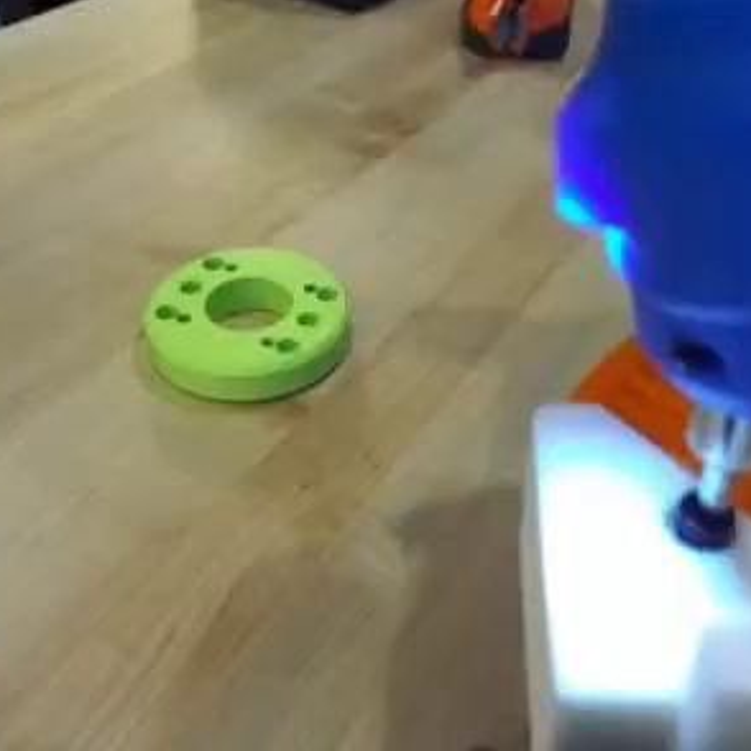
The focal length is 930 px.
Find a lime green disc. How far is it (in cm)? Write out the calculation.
Pixel: (246, 320)
Edges: (144, 324), (346, 324)
Size in pixels = 346 - 144 = 202 px
Actual size ≈ 8.5 cm
Depth = focal length * actual size / size in pixels = 930 * 8.5 / 202 = 39.1 cm
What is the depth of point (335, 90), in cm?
63.2
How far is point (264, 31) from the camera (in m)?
0.697
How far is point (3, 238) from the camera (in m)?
0.465
